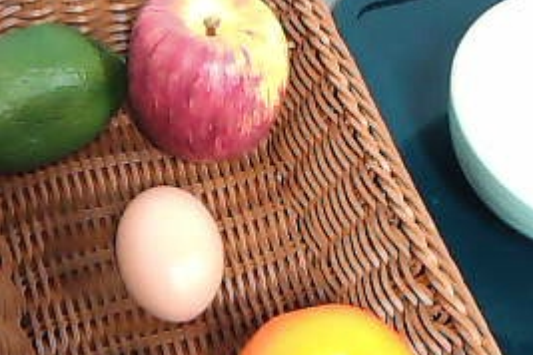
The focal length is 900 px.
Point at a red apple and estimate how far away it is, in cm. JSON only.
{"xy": [210, 48], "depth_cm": 36.9}
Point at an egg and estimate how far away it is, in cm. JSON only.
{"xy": [170, 260], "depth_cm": 35.9}
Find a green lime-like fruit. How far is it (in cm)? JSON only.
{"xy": [32, 90], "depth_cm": 37.2}
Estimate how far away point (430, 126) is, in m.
0.463
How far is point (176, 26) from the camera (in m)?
0.375
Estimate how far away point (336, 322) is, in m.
0.336
